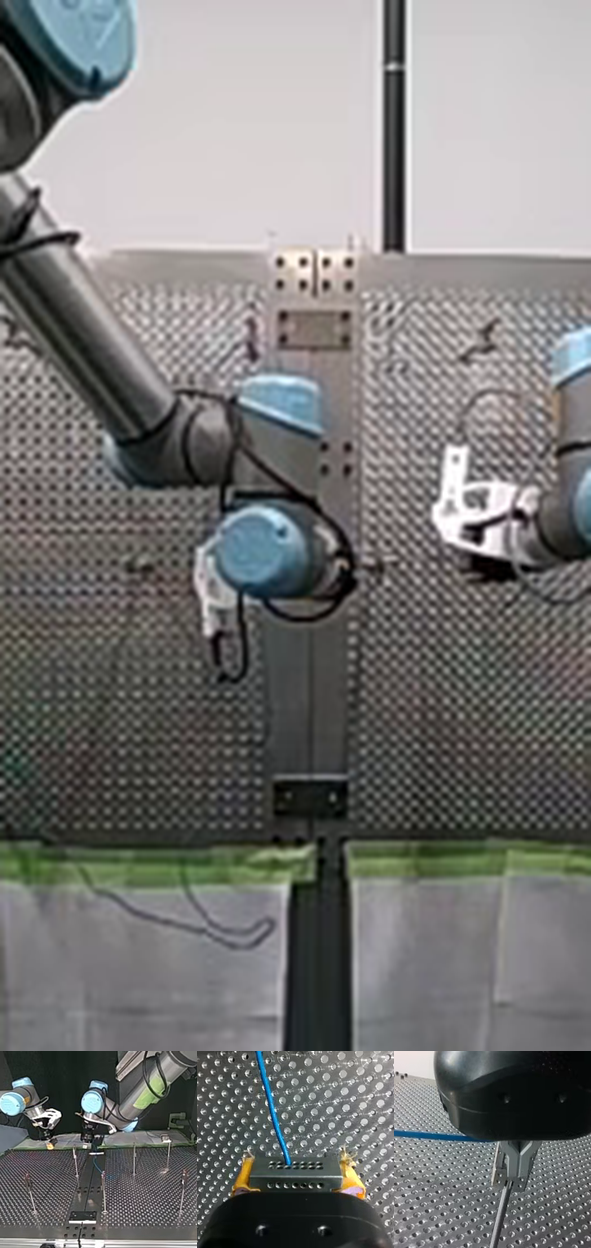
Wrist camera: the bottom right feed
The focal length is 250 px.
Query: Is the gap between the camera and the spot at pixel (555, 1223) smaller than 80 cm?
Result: Yep
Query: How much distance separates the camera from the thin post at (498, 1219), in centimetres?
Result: The depth is 24.2 cm.
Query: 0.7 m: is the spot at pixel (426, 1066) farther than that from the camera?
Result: Yep
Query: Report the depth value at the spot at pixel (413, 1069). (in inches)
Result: I'd estimate 50.8 in.
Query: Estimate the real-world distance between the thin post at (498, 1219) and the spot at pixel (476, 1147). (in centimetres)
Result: It comes to 25.8 cm.
